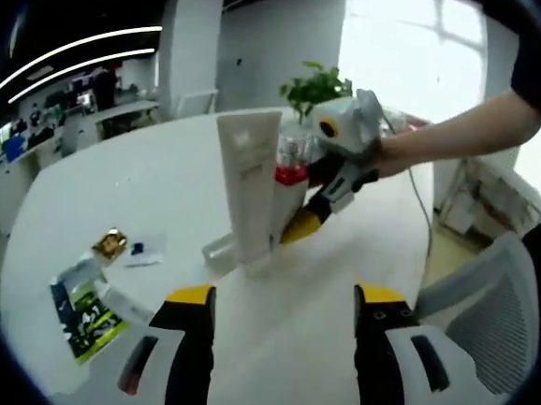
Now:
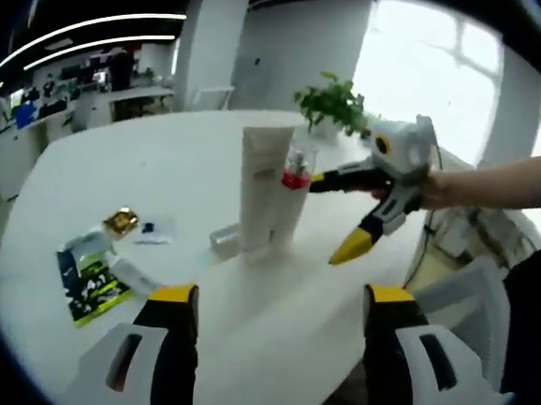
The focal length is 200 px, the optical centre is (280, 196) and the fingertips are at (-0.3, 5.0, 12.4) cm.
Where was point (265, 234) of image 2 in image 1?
[263, 241]
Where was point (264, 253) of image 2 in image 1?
[265, 263]
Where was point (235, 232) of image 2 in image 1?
[229, 243]
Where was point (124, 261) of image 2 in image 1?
[113, 290]
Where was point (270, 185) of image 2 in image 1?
[259, 184]
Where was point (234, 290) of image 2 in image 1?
[236, 309]
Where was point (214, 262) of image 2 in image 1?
[211, 279]
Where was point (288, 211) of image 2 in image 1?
[286, 211]
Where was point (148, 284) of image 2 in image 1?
[139, 314]
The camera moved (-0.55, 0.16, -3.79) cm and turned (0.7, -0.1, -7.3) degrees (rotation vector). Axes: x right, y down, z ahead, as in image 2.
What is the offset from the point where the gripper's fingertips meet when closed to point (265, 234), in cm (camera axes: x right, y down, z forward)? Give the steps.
Match in image 1: (263, 241)
Lens distortion: small
With the camera's turn undone = (263, 241) rotated by (-0.7, 0.1, 7.3) degrees = (258, 241)
Shift in x = 258 − 265 = -7 px, too small to triangulate
Depth ≈ 25.7 cm
Right of the camera = (x − centre x) × depth / focal length = (265 − 280) × 25.7 / 200 = -1.9 cm
Down from the camera = (y − centre y) × depth / focal length = (234 − 196) × 25.7 / 200 = 4.9 cm
Offset = (right, down, depth) − fingertips = (-1.9, 4.9, 25.7) − (-0.3, 5.0, 12.4) = (-1.6, -0.1, 13.3) cm
Between the fingers? no
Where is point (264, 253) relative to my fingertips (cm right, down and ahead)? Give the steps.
Match in image 1: (265, 263)
Lens distortion: small
With the camera's turn undone = (265, 263) rotated by (-0.7, 0.1, 7.3) degrees = (257, 263)
Shift in y = 263 − 253 = 10 px
Pixels from centre = 263 − 196 = 67 px
Depth = (focal length × move down − pixels from centre × move ahead) / shift = (200 × 0.16 − 67 × (-3.79)) / 10 = (32 − (-253.93)) / 10 = 285.93 / 10 = 28.6 cm
Right of the camera ≈ -2.4 cm
Down from the camera ≈ 8.5 cm
Offset = (right, down, depth) − fingertips = (-2.4, 8.5, 28.6) − (-0.3, 5.0, 12.4) = (-2.1, 3.5, 16.2) cm
Between the fingers? no
